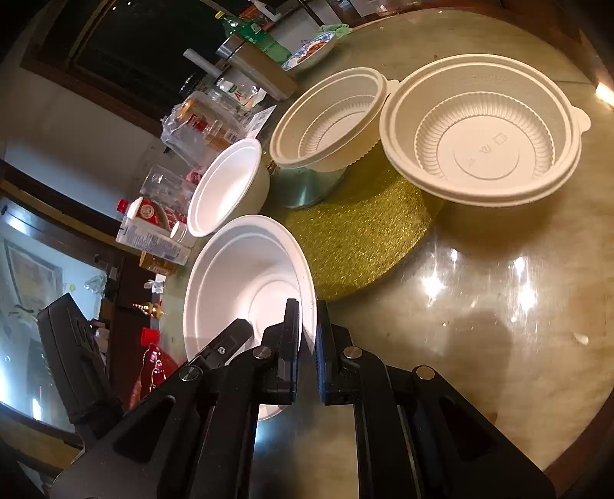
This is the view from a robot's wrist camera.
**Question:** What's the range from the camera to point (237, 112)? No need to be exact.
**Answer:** about 48 cm

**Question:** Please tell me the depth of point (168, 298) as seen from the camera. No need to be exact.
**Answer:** about 51 cm

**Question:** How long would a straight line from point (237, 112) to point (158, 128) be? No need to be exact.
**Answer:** about 116 cm

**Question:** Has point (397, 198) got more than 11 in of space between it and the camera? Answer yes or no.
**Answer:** no

